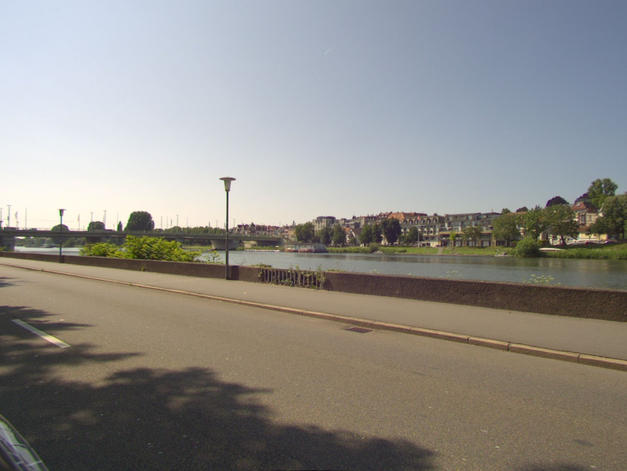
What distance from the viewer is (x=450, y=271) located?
35.1 ft

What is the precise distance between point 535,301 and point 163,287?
36.3 ft

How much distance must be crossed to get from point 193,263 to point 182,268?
0.86 metres

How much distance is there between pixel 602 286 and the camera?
7.57 metres

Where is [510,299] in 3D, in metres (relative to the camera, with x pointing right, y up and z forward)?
(4.29, -1.35, 8.51)

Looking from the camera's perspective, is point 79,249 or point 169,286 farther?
point 79,249

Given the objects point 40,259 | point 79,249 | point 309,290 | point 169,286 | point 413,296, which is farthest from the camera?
point 40,259

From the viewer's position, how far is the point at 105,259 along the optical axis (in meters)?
23.6

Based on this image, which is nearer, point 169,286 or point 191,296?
point 191,296

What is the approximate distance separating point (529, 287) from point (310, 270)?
248 inches

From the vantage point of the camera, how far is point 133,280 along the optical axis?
15.7 m

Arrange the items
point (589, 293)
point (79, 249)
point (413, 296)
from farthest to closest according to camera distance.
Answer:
point (79, 249) → point (413, 296) → point (589, 293)

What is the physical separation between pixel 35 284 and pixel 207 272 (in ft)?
20.0

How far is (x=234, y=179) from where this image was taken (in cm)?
1544

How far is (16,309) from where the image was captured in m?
8.69

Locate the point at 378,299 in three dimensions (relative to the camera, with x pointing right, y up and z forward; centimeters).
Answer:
(167, -159, 1008)

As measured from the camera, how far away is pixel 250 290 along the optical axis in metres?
12.3

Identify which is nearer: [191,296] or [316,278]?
[191,296]

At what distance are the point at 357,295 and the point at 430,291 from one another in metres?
2.06

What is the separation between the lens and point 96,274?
758 inches

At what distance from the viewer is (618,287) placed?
24.4 ft

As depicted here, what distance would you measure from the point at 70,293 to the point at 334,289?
796 cm

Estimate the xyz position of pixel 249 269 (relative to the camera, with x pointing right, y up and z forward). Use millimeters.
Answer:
(-2360, -1235, 14476)
